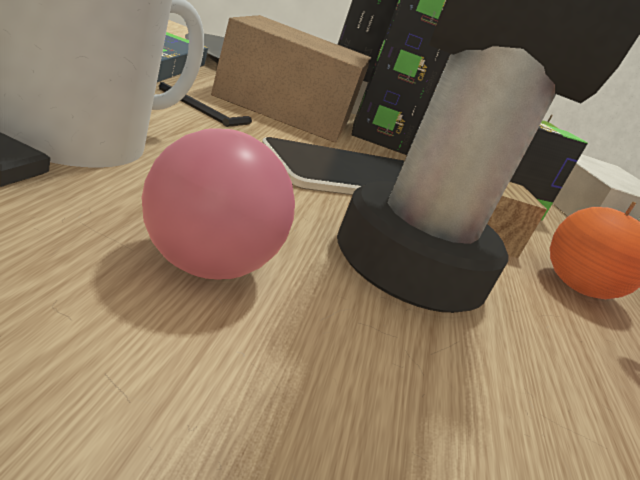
Which lies at a shorter distance from the camera: the box at (289, 75) or the mug?
A) the mug
B) the box
Answer: A) the mug
Which lies at a shorter distance from the camera: the hex key or the ball at (218, 203)?
A) the ball
B) the hex key
Answer: A) the ball
How far should the jaws open to grab the ball at (218, 203)?
A) 191 mm
B) 109 mm
C) 63 mm
D) 334 mm
Answer: C) 63 mm
How far apart, point to point, are the hex key at (209, 111) and the ball at (218, 203)?
A) 264 mm
B) 130 mm
Answer: A) 264 mm
Distance between the mug at (88, 75) and the box at (289, 75) please
A) 394 mm
B) 240 mm
Answer: B) 240 mm
